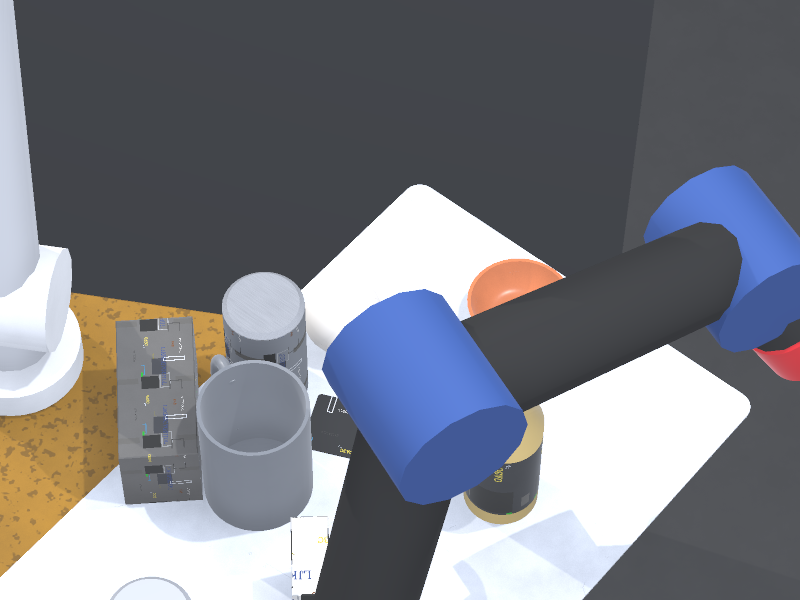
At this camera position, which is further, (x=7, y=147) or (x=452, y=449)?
(x=7, y=147)

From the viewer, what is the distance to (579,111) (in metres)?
2.489

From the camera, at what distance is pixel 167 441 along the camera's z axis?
2077 millimetres

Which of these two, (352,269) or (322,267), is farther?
(322,267)

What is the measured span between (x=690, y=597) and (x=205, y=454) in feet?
3.711

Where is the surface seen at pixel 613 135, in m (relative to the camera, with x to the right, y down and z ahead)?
(0.203, -0.156, 2.509)

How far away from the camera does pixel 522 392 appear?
1.573 metres

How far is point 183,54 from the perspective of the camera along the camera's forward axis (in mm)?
2521

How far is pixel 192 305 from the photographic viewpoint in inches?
112.98

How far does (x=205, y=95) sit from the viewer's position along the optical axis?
2.566 metres

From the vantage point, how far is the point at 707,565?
121.21 inches

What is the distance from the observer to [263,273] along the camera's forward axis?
2109 mm

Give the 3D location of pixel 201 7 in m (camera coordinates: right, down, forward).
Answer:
(-0.185, -0.273, 2.460)

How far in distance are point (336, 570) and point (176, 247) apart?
116.6 cm

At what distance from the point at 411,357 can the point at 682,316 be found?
0.248 metres

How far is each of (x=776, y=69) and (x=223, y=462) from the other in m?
1.661

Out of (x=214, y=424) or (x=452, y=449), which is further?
(x=214, y=424)
